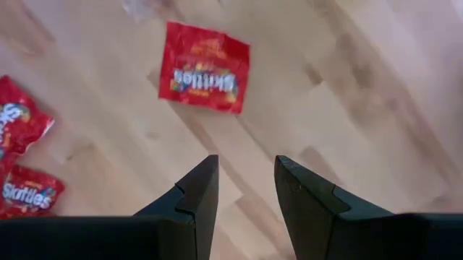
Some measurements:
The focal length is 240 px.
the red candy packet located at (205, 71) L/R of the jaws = left
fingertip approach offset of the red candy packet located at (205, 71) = 12.8 centimeters
